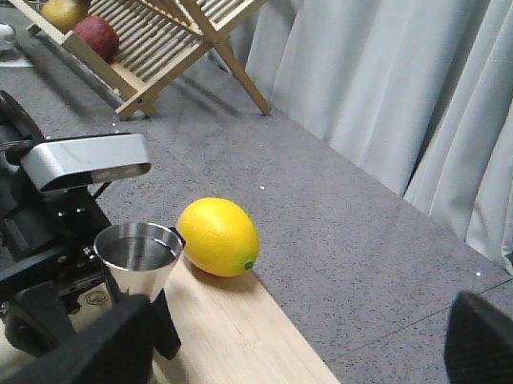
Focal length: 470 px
If you set aside whichever of the lemon and the cup is farther from the camera, is the cup what remains? yes
If a gripper meant to grasp the leftmost of the lemon or the cup in the image slipped onto the other one, which did it end up grasping? the lemon
Advising a photographer using on-camera flash on two matching objects: which risks being underexposed, the lemon or the cup? the lemon
If a card slides sideways across the lens and the cup is still visible after the lemon is hidden, which side did the card come from, right or left? right
